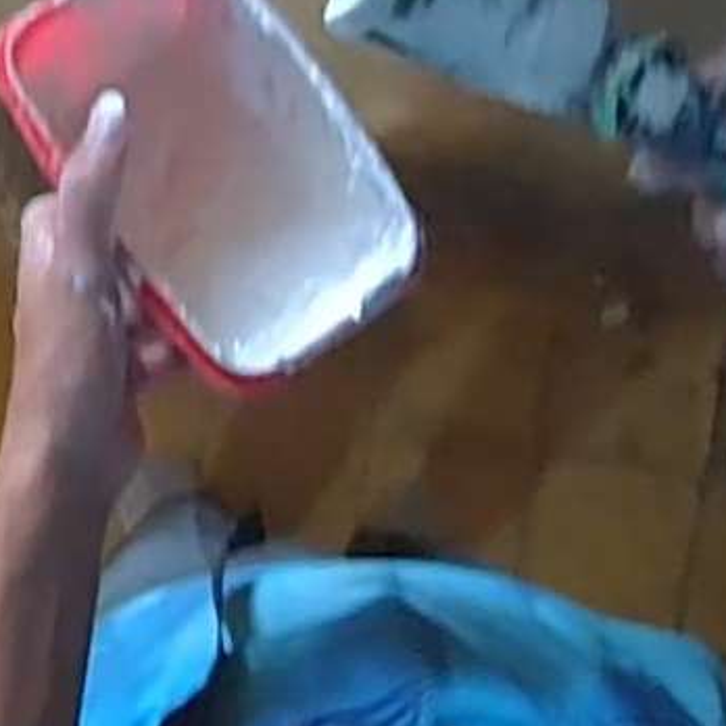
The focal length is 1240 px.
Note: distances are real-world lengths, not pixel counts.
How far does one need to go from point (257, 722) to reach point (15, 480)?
149 mm

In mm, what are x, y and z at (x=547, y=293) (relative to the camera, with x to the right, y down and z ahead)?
(226, -85, 1562)

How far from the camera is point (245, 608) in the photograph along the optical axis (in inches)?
24.65

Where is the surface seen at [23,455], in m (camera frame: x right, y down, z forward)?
(-0.118, 0.032, 0.423)

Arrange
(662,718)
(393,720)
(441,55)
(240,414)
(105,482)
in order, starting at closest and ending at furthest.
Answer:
(441,55) < (105,482) < (393,720) < (662,718) < (240,414)

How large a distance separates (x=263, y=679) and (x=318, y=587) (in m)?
0.111

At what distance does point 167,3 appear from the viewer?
506mm

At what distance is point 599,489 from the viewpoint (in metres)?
1.588

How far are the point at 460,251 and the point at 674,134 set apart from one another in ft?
3.873

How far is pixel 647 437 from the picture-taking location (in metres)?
1.591

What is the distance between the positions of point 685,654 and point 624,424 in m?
0.947

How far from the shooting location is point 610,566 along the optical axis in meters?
1.590

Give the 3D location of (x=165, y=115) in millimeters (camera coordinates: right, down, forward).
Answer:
(-83, -104, 522)

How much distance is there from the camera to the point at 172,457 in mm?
1555

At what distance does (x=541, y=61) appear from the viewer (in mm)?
385

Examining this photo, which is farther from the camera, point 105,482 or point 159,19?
point 159,19

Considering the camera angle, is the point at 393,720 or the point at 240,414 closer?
the point at 393,720

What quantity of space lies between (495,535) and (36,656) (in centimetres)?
118.3

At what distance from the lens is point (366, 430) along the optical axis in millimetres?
1562

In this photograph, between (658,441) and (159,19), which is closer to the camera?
(159,19)

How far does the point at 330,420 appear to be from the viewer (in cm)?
155.6

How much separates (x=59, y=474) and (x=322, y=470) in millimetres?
1134

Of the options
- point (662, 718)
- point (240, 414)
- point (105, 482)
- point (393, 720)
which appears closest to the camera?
point (105, 482)
